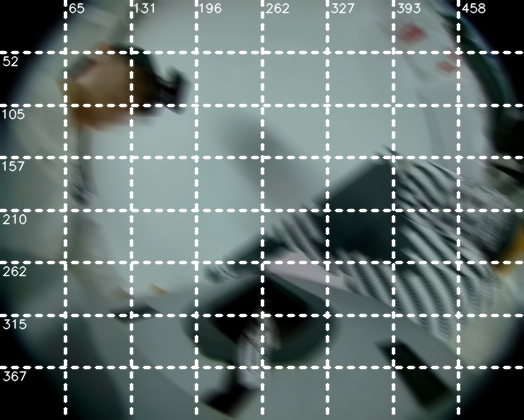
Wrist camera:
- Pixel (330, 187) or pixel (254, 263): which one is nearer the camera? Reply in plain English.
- That would be pixel (330, 187).
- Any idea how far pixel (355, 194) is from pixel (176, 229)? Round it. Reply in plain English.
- Looks like 44 inches.
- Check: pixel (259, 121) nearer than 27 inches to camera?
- Yes.
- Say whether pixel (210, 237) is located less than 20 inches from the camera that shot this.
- No.
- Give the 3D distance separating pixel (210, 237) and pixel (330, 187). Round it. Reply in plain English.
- Best guess: 31 inches.
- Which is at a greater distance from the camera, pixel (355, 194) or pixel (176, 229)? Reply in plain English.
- Pixel (176, 229) is the farther one.
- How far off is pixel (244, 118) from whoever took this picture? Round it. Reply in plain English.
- Pixel (244, 118) sits about 19 inches away.
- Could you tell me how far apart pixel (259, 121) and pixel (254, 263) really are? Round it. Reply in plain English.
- I'd say 31 inches.
